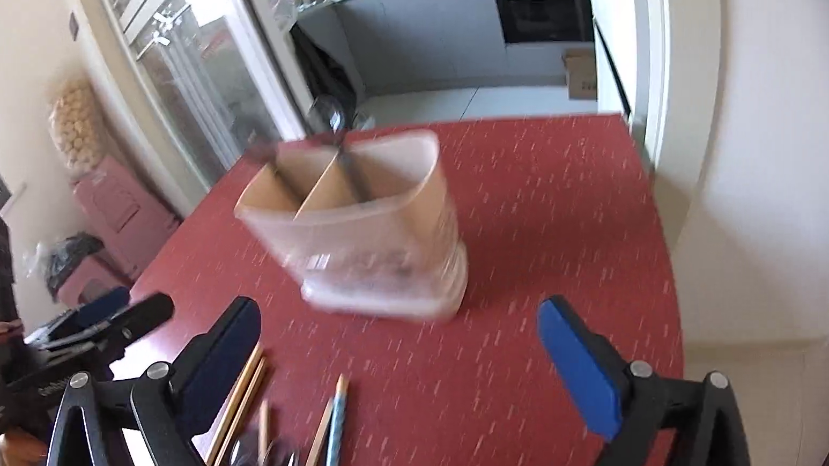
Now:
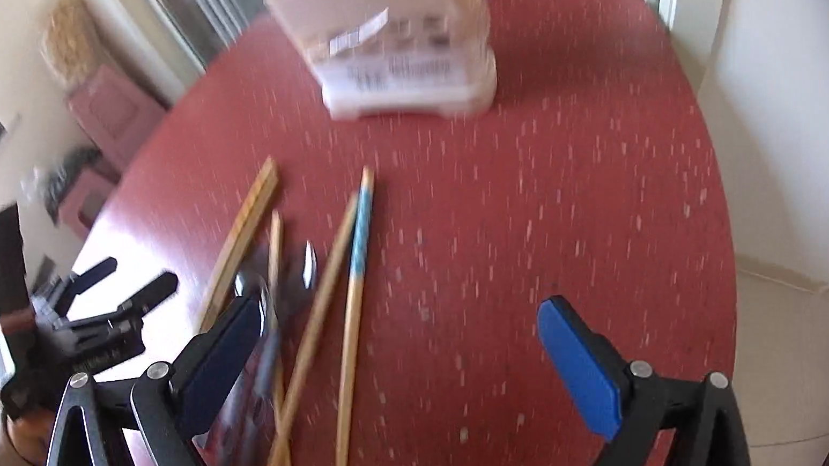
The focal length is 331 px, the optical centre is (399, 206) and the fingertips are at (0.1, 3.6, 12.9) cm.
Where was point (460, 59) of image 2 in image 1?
[424, 282]
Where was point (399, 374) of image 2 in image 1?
out of view
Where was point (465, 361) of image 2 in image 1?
out of view
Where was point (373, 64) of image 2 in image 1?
[344, 279]
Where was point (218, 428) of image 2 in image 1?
out of view
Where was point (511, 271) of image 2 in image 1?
out of view
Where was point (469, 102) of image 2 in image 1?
[437, 313]
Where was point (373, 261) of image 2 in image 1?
[345, 458]
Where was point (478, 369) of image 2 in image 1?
out of view
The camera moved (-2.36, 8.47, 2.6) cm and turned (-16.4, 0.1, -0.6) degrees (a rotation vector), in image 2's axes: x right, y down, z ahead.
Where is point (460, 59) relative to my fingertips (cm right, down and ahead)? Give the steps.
In image 1: (424, 282)
Lens distortion: too large to triangulate
Depth by eye ~ 20.3 cm
Right of the camera ~ 4.1 cm
Down from the camera ~ -9.8 cm
Offset = (right, down, depth) - fingertips = (4.1, -9.8, 20.3) - (0.1, 3.6, 12.9) = (4.0, -13.4, 7.4) cm
Between the fingers? no
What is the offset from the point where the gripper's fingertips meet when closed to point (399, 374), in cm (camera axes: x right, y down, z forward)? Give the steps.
In image 1: out of view, so can't triangulate
Depth by eye ~ 15.2 cm
Right of the camera ~ 0.0 cm
Down from the camera ~ 8.5 cm
Offset = (right, down, depth) - fingertips = (0.0, 8.5, 15.2) - (0.1, 3.6, 12.9) = (-0.1, 4.9, 2.3) cm
Between the fingers? no
